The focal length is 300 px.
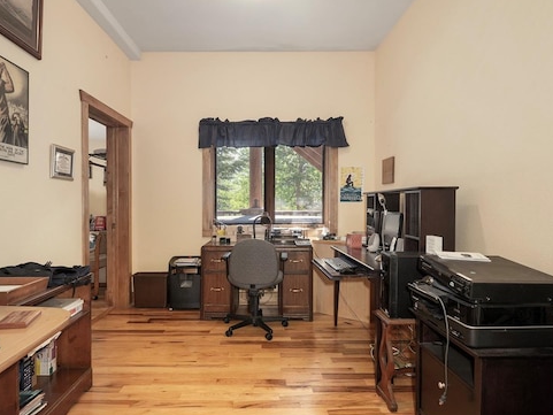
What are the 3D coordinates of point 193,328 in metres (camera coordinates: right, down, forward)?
(-0.87, 1.27, 3.28)

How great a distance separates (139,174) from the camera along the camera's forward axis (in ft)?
13.0

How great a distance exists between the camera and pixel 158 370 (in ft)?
8.20

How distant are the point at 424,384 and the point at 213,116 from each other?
3471 mm

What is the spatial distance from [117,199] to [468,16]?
3.94m

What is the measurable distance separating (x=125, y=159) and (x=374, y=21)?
3293 millimetres

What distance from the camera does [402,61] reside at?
9.88 ft

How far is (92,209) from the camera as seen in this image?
202 inches

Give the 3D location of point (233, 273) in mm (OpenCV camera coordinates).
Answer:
(-421, 647, 3063)

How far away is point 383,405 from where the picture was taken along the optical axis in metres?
2.09

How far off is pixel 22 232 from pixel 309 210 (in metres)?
2.91

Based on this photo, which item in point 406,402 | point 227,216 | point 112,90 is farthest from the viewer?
point 227,216

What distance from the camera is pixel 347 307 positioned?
11.7 feet

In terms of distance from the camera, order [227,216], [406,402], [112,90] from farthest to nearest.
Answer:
[227,216]
[112,90]
[406,402]

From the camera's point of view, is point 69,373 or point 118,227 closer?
point 69,373

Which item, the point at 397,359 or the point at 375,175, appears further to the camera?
the point at 375,175

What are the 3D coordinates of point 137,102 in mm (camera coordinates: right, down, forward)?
(-1796, -1359, 3915)

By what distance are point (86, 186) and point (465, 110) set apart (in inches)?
127

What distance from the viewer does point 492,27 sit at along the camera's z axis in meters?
1.81

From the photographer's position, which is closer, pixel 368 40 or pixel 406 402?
pixel 406 402

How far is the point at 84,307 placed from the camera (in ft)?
7.33

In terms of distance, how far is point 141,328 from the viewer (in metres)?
3.28

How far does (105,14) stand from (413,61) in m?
3.03
